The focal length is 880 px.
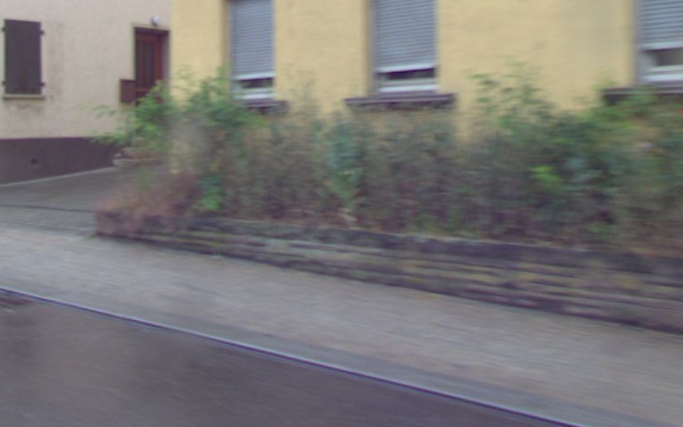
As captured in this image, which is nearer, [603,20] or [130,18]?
[603,20]

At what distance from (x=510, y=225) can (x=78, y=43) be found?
11.1 meters

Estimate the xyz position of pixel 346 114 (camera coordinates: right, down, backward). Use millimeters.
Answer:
(40, -889, -8112)

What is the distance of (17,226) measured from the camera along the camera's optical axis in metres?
10.6

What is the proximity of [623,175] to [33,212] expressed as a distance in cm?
762

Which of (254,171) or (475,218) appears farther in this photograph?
(254,171)

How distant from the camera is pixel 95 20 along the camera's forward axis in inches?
632

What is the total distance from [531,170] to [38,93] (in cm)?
1078

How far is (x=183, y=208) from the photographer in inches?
361

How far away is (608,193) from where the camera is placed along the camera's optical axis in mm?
6453

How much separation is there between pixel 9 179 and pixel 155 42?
456 cm

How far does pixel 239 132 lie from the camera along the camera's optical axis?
8663 mm

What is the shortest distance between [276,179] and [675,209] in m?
3.68

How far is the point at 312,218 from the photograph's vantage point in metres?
8.05

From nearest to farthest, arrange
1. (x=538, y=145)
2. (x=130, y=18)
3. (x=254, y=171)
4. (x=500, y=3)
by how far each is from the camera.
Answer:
(x=538, y=145), (x=500, y=3), (x=254, y=171), (x=130, y=18)

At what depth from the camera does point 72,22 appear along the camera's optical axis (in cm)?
1562

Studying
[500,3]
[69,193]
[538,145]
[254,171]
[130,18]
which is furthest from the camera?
[130,18]

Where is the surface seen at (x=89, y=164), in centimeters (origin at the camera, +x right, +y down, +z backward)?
(-469, -87, -1613)

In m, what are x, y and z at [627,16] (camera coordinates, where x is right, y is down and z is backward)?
(2.17, -1.46, -6.77)

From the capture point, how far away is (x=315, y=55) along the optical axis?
8.84 metres

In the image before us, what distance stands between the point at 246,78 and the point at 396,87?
203 cm

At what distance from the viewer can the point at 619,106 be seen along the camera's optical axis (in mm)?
6837
